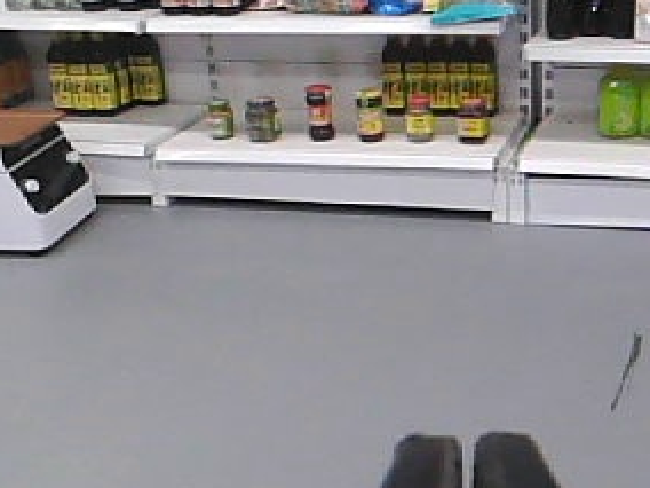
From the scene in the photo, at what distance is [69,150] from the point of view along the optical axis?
2.971m

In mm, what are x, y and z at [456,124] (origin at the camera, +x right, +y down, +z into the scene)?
(336, -307, 2905)

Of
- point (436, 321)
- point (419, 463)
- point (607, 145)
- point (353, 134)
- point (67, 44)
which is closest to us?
point (419, 463)

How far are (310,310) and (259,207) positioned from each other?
65.9cm

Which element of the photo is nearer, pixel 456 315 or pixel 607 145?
pixel 456 315

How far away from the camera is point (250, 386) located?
2107mm

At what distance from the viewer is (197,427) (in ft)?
6.523

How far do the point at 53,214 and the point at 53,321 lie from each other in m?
0.468

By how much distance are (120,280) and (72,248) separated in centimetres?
27.1

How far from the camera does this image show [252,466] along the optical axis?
1.858 m

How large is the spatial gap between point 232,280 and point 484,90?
0.852 m

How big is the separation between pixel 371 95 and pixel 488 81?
0.311 metres

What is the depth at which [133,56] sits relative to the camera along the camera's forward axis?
3313 mm

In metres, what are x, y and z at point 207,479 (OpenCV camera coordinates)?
(-0.184, 0.374, 1.837)

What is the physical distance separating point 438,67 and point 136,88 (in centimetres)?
92.7

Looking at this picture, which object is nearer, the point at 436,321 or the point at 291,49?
the point at 436,321

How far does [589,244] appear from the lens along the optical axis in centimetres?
256.5

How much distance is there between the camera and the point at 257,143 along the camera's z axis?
2.976 m

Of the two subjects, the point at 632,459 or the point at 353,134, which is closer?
the point at 632,459

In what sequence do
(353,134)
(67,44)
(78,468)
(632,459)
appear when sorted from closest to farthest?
(632,459) → (78,468) → (353,134) → (67,44)

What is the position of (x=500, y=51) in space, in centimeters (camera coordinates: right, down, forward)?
(46.0, -51.1, 297.3)

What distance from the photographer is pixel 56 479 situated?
1.881m

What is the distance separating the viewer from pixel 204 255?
2706 millimetres
